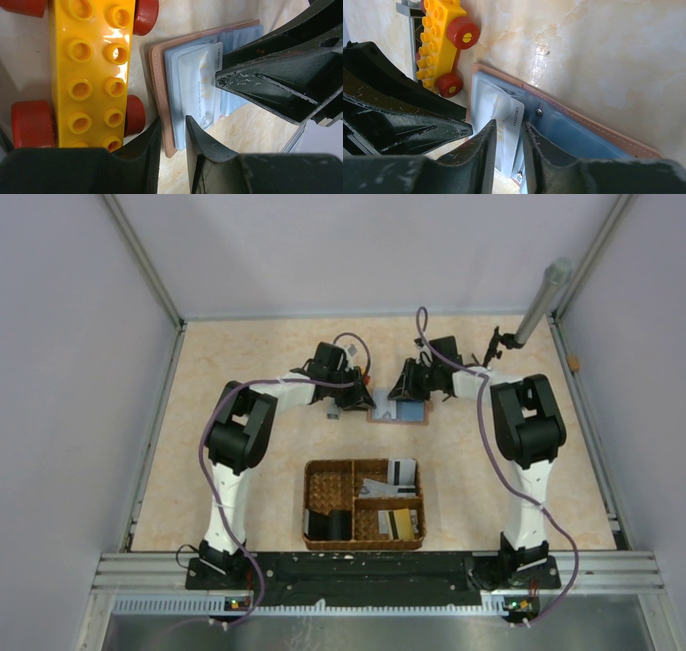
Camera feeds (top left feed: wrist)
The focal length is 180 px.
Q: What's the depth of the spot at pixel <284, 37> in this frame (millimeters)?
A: 144 millimeters, roughly.
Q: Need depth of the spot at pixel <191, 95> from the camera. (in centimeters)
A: I'd estimate 15.3 centimeters.
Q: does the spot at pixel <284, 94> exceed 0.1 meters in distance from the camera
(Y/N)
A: Y
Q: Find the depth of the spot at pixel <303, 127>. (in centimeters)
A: Looks like 67.6 centimeters.
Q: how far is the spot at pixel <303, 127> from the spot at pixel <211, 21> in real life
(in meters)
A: Estimated: 0.727 meters.
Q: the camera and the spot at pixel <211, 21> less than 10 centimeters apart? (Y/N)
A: N
